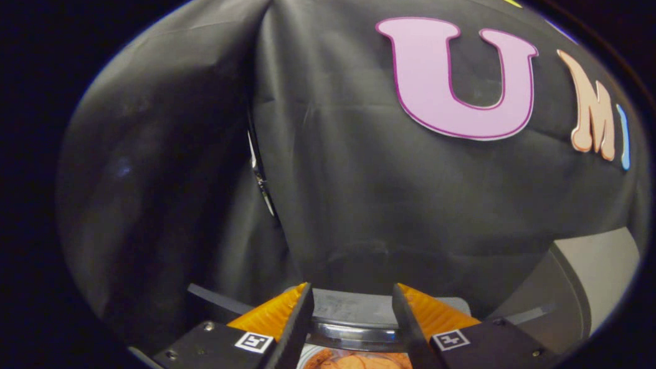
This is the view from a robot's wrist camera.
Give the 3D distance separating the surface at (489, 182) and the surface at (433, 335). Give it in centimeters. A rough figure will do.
It's about 38 cm.

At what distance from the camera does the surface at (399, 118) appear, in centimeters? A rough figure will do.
About 34 cm from the camera.

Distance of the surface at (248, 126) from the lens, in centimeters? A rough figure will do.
Roughly 35 cm.

